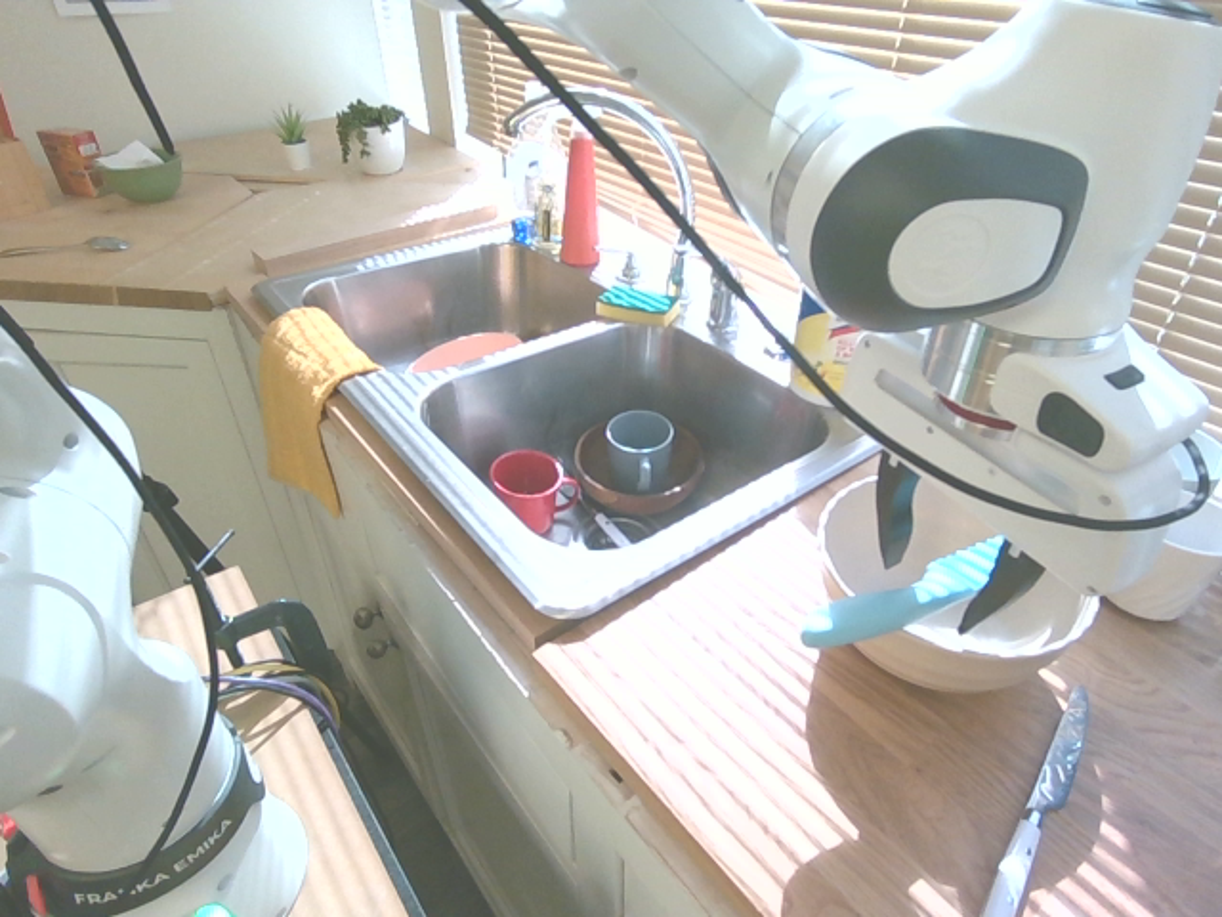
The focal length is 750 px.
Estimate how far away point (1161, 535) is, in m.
0.355
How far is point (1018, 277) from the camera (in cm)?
30.0
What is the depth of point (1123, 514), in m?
0.342
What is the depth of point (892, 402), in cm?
46.1
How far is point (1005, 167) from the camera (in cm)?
27.5
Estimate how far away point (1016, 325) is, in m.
0.344
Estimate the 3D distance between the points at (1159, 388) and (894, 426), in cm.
14.6
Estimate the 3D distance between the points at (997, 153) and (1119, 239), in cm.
8.2
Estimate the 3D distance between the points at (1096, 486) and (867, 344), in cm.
15.5
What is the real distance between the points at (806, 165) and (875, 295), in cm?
6.1
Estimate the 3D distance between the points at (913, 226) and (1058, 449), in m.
0.148
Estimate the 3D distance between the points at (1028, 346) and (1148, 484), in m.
0.081
